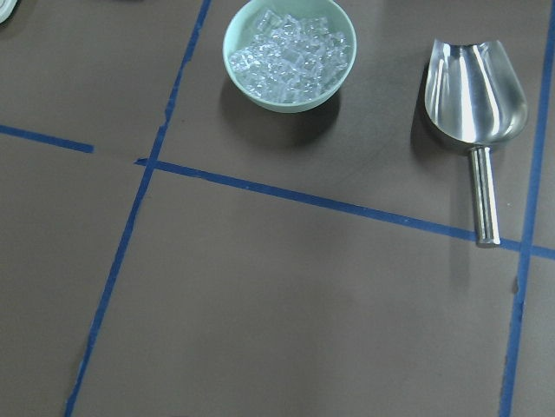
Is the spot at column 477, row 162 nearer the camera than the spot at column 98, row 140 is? yes
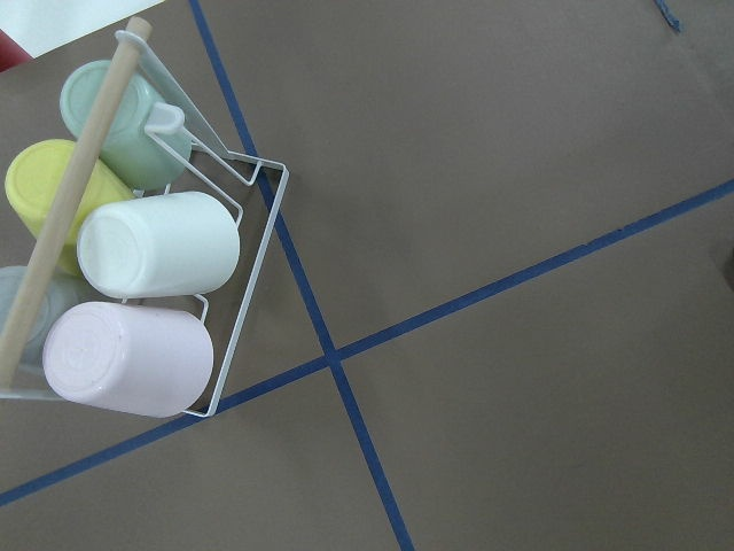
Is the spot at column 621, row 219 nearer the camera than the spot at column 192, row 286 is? no
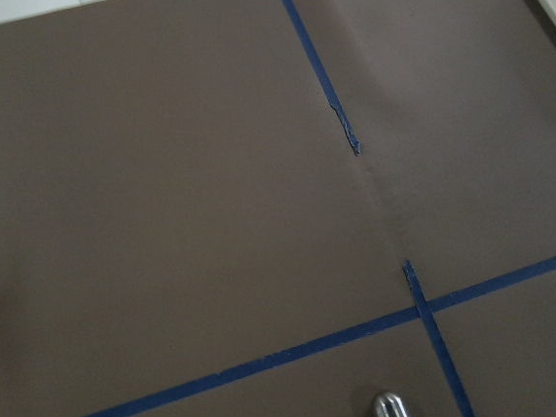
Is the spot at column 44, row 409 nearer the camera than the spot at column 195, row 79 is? yes
